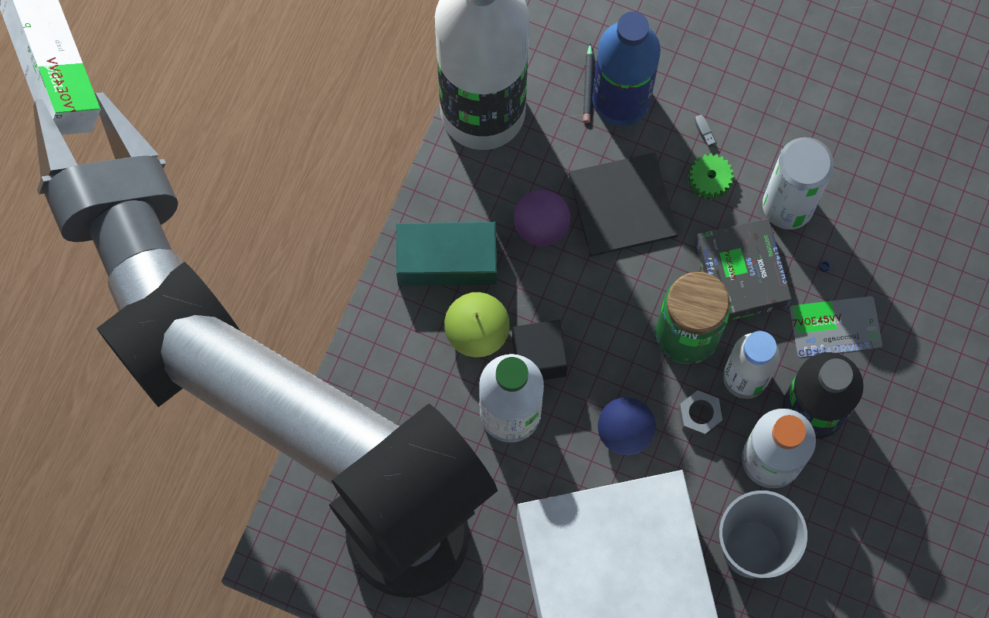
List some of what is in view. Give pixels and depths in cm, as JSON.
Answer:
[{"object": "can", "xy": [797, 183], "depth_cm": 201.6}, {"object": "pen", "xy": [588, 86], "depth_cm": 217.7}]

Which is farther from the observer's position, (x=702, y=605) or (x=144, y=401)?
(x=144, y=401)

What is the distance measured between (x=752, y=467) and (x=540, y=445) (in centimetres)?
20.9

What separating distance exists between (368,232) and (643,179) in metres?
1.000

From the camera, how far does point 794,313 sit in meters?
2.118

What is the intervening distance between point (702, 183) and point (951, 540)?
0.432m

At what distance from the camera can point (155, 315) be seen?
184.8 centimetres

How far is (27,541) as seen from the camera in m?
2.965

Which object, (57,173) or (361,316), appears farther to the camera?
(361,316)

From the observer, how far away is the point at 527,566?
2.042m

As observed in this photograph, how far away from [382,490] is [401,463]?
0.99 inches

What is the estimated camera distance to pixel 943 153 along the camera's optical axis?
2.166m

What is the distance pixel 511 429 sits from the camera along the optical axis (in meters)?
2.024

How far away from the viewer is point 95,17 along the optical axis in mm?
3183

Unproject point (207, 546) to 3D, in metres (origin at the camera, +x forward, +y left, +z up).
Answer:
(2.964, 0.404, -0.334)

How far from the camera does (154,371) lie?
1.844 meters

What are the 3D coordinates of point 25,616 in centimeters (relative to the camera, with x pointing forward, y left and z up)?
(293.7, 65.4, -42.9)
